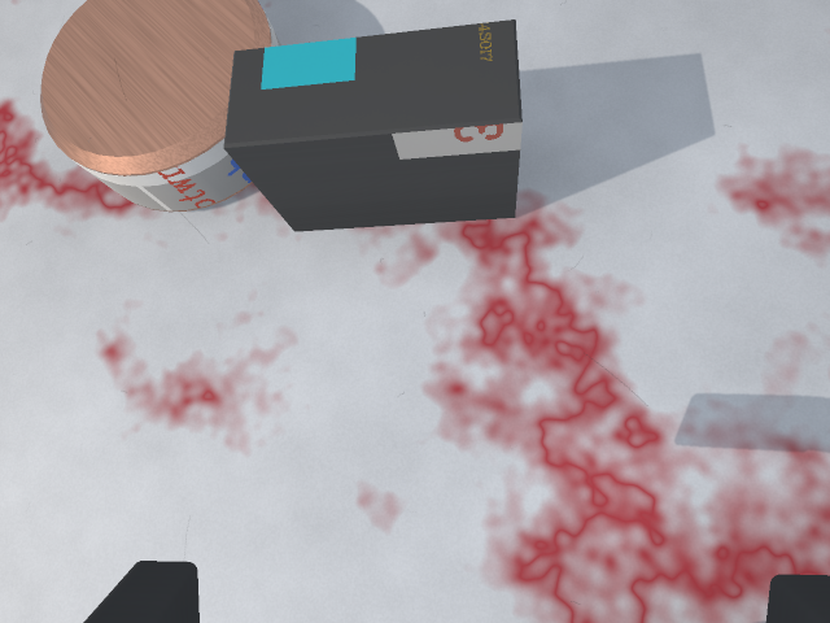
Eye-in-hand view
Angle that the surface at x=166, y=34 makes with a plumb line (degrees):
90°
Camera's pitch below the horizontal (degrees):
72°
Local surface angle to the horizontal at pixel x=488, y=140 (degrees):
90°
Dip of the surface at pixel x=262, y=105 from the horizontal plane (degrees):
0°
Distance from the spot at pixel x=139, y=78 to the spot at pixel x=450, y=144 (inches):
4 inches
